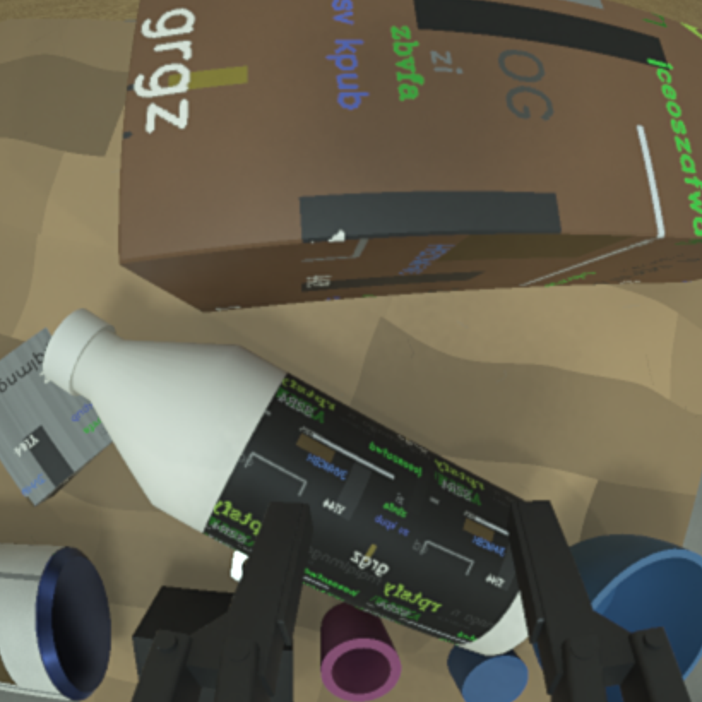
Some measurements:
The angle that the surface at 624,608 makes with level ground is 62°.
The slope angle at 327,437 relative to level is 42°.
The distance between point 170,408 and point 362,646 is 11.6 cm.
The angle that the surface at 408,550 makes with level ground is 4°.
